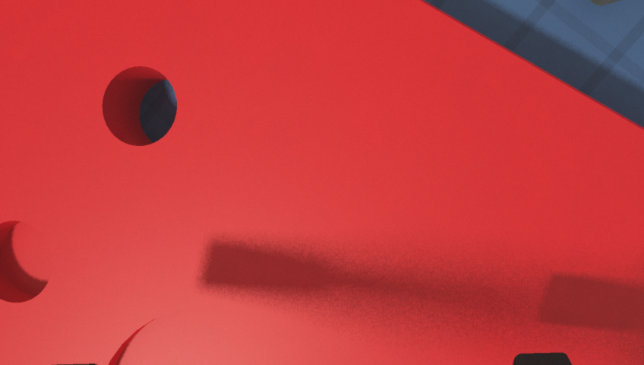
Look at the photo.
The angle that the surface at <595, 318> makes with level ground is 0 deg.
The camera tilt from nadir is 9 deg.
